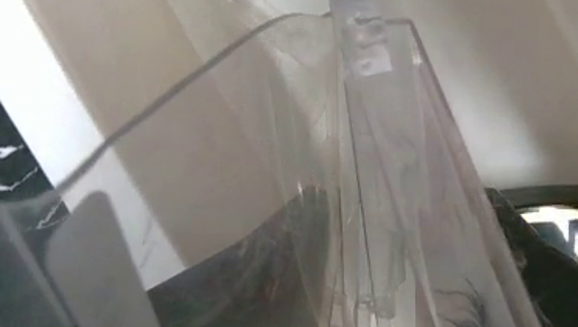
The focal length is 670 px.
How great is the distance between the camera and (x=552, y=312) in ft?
0.246

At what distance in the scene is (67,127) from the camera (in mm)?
169

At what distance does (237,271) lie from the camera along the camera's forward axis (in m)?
0.098

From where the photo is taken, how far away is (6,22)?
16.6 cm

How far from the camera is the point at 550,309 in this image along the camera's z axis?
7.6 centimetres

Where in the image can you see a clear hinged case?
[368,254]
